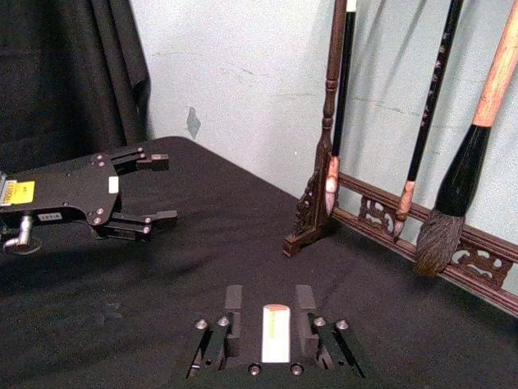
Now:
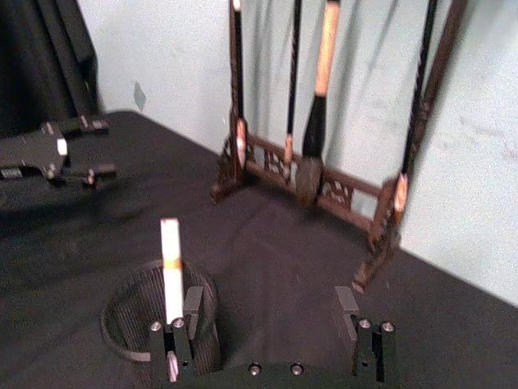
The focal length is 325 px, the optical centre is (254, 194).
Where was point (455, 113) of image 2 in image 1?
out of view
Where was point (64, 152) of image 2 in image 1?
[115, 191]
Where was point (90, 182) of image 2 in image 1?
[145, 231]
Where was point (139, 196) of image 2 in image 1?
[195, 241]
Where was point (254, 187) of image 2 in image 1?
[338, 238]
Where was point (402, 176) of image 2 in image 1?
out of view
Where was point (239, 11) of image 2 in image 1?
[353, 13]
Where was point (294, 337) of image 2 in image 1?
out of view
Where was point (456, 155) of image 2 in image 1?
out of view
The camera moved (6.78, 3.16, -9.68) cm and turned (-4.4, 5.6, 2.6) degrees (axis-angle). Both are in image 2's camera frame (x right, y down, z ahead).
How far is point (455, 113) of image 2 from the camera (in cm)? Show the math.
In image 1: out of view, so can't triangulate
Depth ≈ 31.7 cm
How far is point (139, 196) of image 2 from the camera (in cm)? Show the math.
In image 1: (195, 241)
Lens distortion: small
With the camera's turn undone = (195, 241) rotated by (4.4, -5.6, -2.6) degrees = (164, 220)
Disparity in x = 164 - 139 = 25 px
Pixels from centre = 164 - 254 = -90 px
Depth = (focal length × move right - pixels from centre × move ahead) / disparity = (325 × 6.78 - (-90) × (-9.68)) / 25 = (2203.5 - 871.2) / 25 = 1332.3 / 25 = 53.3 cm
